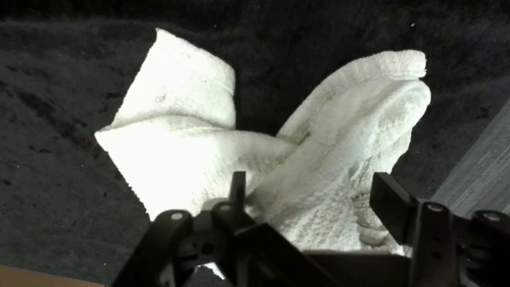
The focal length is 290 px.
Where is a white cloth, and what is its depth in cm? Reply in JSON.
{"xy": [179, 160], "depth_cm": 17.5}
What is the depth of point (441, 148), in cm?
22.4
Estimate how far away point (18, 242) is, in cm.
24.0
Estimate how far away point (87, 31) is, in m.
0.172
